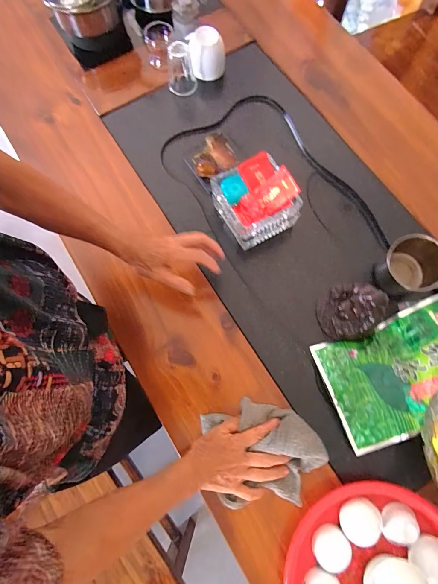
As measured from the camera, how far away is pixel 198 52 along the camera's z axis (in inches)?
26.63

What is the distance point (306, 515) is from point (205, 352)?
0.281 m

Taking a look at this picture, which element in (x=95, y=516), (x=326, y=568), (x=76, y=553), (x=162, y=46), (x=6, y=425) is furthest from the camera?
(x=162, y=46)

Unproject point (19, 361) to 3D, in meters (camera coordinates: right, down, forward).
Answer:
(-0.150, 0.053, 0.235)

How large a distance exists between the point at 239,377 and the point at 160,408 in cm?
13.8

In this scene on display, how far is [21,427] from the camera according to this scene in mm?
239

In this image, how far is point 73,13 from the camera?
671 mm

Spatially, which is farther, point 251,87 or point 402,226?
point 251,87

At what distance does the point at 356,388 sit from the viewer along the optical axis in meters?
0.484

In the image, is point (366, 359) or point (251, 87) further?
point (251, 87)

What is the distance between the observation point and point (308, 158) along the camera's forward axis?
2.188 ft

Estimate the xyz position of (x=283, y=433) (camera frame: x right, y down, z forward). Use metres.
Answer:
(0.095, 0.209, 0.450)

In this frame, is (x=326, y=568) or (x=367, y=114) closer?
(x=326, y=568)

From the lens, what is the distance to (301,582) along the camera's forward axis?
0.409 m

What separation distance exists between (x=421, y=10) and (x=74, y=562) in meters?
1.892

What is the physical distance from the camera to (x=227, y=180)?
57.5 cm

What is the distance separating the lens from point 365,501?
0.439 m

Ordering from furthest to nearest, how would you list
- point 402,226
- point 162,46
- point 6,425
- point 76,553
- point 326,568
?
point 162,46 > point 402,226 > point 326,568 > point 76,553 > point 6,425

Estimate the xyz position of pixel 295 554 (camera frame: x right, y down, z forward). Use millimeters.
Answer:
(107, 368, 419)

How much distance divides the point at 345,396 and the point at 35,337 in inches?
17.00

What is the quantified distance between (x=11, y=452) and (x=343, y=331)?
1.505ft

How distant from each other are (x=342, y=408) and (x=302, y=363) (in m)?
0.092

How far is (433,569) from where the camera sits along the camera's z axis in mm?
400
